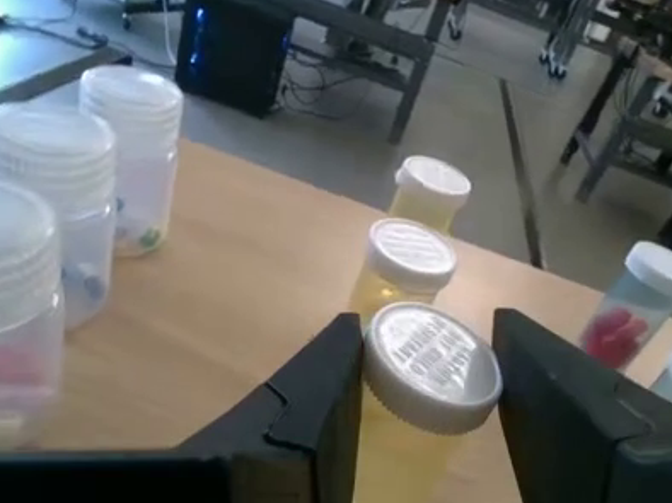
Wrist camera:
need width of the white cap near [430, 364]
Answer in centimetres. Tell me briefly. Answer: The white cap near [430, 364] measures 2.5cm across.
